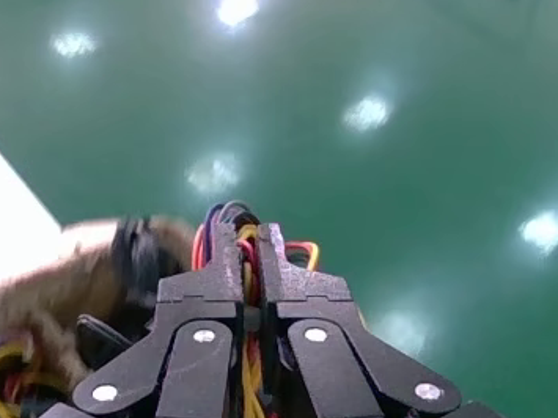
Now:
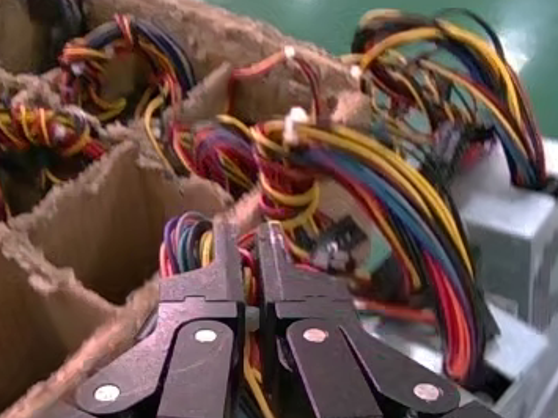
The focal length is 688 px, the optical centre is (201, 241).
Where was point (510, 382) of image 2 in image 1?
out of view
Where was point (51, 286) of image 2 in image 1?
out of view
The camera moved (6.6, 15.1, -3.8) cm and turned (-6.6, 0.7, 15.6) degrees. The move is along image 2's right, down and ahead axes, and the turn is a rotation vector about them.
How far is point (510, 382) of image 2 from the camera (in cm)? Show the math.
Match in image 1: out of view, so can't triangulate
Depth by eye ≈ 30.7 cm
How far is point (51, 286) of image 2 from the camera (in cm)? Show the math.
Match in image 1: out of view, so can't triangulate
Depth by eye ≈ 32.7 cm
